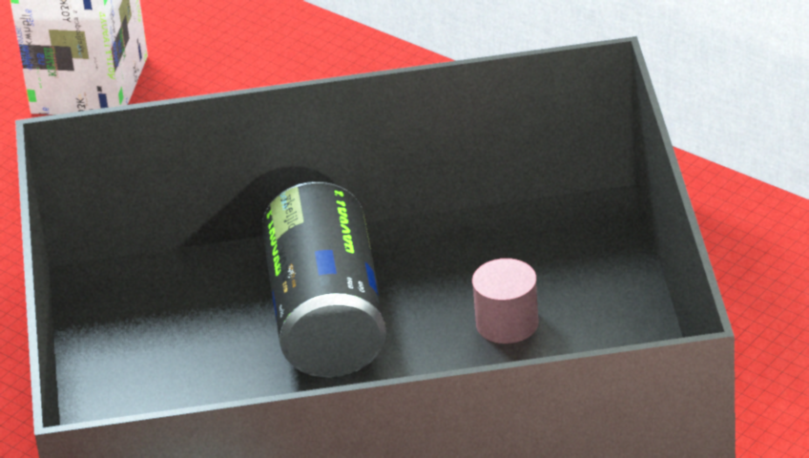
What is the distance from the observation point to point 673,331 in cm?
204.0

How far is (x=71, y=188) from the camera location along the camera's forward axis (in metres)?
2.099

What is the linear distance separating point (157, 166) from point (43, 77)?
0.620 feet

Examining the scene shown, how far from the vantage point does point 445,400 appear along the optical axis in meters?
1.857

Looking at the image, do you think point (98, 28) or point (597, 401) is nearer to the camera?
point (597, 401)

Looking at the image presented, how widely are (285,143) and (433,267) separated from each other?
0.125 meters

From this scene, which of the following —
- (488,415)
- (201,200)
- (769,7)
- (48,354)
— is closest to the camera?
(488,415)

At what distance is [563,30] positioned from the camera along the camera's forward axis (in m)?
2.733

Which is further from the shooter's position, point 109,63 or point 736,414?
point 109,63

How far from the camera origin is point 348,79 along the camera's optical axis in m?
2.075

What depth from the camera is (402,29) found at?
2.866 metres

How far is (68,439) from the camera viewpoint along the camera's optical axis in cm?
183.8

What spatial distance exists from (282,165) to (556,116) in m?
0.180

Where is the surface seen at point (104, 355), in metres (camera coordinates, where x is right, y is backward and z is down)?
(-0.190, -2.062, 0.080)

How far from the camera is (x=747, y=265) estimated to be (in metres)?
2.089

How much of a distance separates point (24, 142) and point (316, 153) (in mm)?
191

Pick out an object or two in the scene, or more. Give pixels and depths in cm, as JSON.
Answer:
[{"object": "cylinder", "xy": [506, 301], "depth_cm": 202.1}]

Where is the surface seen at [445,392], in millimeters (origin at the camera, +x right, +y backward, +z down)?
(23, -1853, 93)
